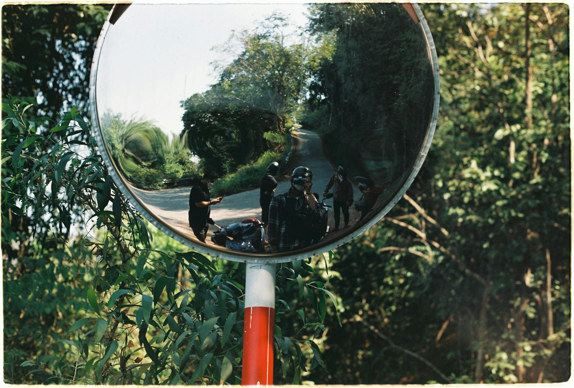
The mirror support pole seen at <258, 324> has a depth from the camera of 212.3 centimeters.
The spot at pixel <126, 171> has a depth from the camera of 215.8 centimeters.
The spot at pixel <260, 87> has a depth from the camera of 209.9 centimeters.
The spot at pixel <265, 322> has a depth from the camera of 213.0 centimeters.
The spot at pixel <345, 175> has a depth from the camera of 215.7 centimeters.
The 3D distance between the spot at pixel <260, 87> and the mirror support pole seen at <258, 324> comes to 57.3 centimeters.
